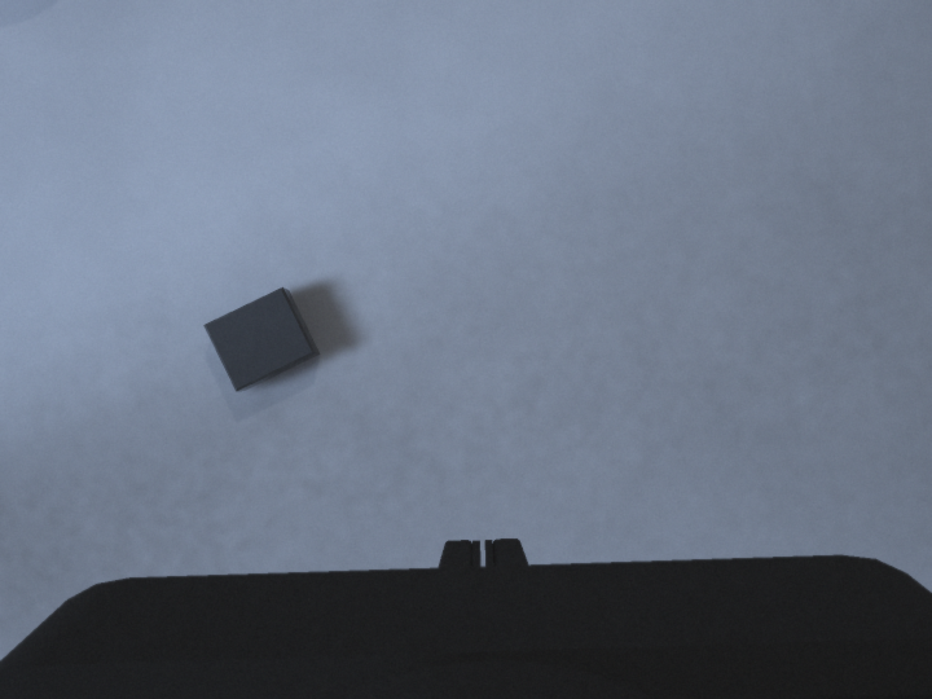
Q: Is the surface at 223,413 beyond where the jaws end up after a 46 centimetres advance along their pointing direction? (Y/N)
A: N
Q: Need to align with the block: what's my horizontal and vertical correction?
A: 8.9 centimetres left, then 1.9 centimetres up
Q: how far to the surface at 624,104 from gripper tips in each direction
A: 6.6 centimetres right, then 11.9 centimetres up, then 21.9 centimetres forward
